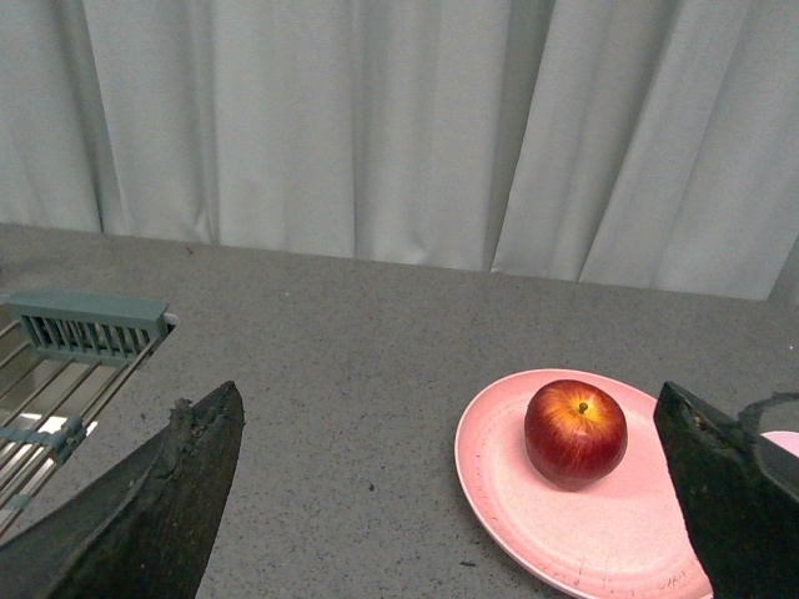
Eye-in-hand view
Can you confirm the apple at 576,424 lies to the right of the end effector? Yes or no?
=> yes
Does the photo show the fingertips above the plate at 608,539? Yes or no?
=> yes
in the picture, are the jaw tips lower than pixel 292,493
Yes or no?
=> no
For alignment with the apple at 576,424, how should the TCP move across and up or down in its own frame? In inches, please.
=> 4.9 right; 7.8 down
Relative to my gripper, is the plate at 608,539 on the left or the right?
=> right
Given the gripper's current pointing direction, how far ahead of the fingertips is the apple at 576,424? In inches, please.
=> 7.9
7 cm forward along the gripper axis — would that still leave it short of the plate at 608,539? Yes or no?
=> yes
